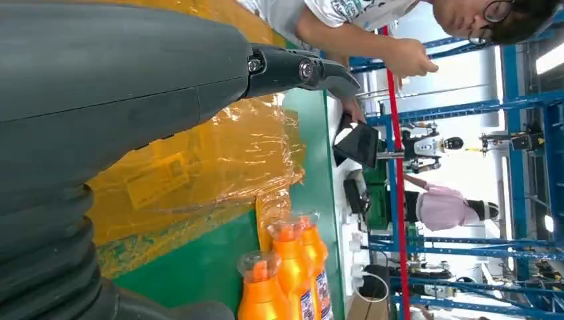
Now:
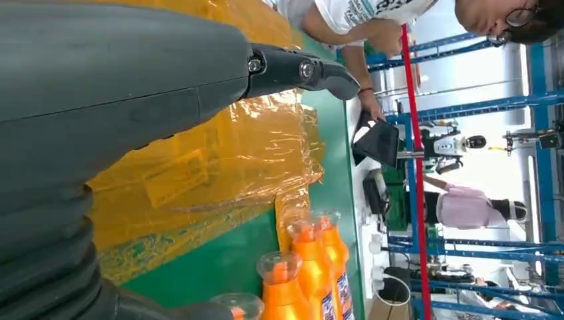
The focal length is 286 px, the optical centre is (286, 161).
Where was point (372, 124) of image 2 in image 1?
[354, 125]
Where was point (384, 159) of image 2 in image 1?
[364, 159]
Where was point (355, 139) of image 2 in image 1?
[336, 141]
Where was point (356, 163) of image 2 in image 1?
[337, 164]
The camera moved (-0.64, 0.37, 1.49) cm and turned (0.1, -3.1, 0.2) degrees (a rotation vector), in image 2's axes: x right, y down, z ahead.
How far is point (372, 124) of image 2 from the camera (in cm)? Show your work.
Same point in image 1: (354, 125)
Lens distortion: small
With the camera's turn undone = (354, 125) rotated by (-0.1, 3.1, -0.2) degrees = (370, 125)
Shift in x = 370 - 372 = -2 px, too small to triangulate
Depth by eye: about 92.1 cm
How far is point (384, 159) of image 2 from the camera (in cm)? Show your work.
Same point in image 1: (364, 159)
Lens distortion: small
With the camera's turn undone = (364, 159) rotated by (-0.1, 3.1, -0.2) degrees = (381, 159)
Shift in x = 381 - 384 = -3 px, too small to triangulate
Depth by eye: about 89.2 cm
